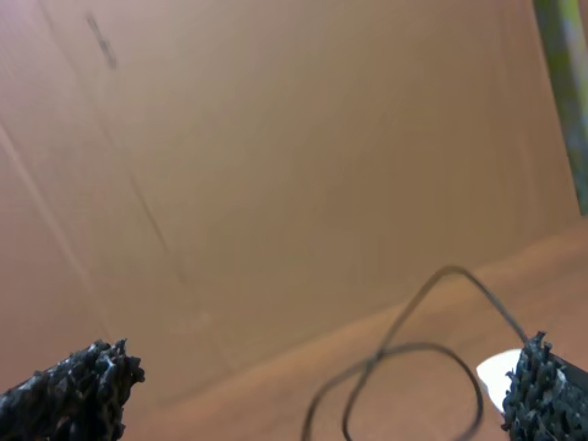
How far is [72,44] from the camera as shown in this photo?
0.587m

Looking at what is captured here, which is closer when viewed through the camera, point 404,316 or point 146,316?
point 404,316

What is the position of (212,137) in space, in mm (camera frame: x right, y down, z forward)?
(-122, -126, 614)

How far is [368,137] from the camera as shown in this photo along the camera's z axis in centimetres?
62.0

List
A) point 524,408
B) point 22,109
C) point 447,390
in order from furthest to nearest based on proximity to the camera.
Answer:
1. point 22,109
2. point 447,390
3. point 524,408

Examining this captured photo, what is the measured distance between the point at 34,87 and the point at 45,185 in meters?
0.141

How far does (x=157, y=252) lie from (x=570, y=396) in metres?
0.629

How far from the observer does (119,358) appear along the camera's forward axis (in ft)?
0.311

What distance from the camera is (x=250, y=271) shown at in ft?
2.133

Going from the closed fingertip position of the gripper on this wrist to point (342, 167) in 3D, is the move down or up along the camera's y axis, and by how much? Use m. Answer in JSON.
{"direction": "up", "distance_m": 0.119}

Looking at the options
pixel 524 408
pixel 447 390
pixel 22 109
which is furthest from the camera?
pixel 22 109

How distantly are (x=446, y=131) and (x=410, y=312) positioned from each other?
11.62 inches

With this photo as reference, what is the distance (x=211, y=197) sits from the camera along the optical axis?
2.063 feet

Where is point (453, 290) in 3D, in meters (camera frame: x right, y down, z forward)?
(0.257, 0.113, 0.618)

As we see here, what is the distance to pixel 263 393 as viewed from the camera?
1.930ft

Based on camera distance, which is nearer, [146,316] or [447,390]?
[447,390]

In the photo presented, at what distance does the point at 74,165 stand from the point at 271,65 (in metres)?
0.330

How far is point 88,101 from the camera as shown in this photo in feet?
1.971

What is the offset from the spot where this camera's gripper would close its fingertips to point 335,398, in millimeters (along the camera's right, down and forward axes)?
(47, 195, 414)

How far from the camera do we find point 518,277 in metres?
0.572

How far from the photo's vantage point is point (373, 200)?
63.8 centimetres

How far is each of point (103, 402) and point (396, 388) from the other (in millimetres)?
451

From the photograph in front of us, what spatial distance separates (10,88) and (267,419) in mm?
588

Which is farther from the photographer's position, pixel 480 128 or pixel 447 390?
pixel 480 128

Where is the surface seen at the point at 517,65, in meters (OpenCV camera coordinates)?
(0.359, -0.249, 0.607)

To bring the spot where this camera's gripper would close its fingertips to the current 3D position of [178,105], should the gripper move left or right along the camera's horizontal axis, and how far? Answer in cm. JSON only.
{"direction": "left", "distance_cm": 17.8}

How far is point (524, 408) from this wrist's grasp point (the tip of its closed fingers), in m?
0.047
